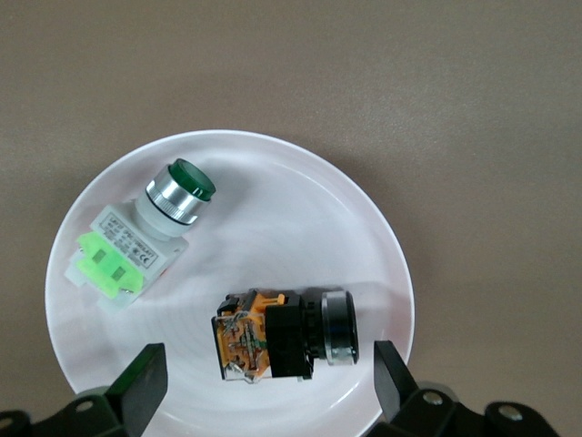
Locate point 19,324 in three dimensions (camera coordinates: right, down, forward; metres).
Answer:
(-0.157, 0.060, 0.200)

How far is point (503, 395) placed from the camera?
194 mm

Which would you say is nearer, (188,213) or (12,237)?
(188,213)

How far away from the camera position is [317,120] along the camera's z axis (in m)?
0.174

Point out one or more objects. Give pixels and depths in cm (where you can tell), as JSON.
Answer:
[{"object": "green-and-clear component", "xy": [137, 238]}, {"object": "pink plate", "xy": [382, 236], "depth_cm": 17.1}, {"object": "orange switch", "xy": [283, 333], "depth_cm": 16.3}]

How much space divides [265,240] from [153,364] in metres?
0.076

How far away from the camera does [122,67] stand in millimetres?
174

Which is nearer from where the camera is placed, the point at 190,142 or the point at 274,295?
the point at 190,142

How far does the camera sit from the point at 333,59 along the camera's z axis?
0.553 ft

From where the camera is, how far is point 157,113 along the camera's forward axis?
17.7cm

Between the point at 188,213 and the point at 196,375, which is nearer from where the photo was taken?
the point at 188,213

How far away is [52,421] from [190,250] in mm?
96

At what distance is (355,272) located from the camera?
0.592 ft

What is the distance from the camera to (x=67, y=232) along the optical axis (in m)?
0.169

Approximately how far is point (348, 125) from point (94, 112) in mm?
130

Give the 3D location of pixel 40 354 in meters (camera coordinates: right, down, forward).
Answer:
(-0.147, 0.078, 0.203)

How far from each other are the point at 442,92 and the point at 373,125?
0.036 metres

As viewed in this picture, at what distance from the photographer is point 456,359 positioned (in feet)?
0.629
